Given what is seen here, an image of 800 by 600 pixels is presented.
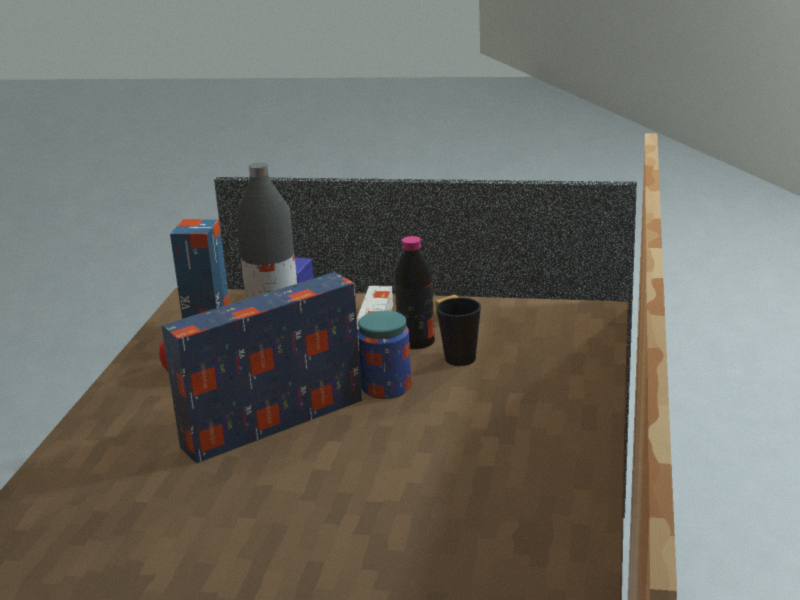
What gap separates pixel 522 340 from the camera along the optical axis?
76.45 inches

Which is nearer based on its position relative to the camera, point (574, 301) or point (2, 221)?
point (574, 301)

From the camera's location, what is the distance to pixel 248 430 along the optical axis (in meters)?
1.678

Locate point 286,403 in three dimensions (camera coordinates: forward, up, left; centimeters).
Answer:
(170.2, -15.2, 16.6)

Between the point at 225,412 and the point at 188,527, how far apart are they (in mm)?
196

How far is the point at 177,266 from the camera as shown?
1.949 metres

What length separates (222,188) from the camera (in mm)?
2444

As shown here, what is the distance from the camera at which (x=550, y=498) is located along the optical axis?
59.99 inches

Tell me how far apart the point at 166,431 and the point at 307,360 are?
240 millimetres

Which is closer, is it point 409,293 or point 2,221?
point 409,293

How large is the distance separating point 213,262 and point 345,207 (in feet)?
1.695

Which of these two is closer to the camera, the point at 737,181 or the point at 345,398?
the point at 345,398

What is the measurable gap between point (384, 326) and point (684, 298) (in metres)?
2.091

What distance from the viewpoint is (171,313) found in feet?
6.930

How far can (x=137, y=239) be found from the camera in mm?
4340

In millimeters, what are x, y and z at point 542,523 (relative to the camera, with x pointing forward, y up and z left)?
(1475, -284, -181)

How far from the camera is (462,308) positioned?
188.8cm

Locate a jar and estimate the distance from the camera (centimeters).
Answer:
[384, 354], 174.7 centimeters
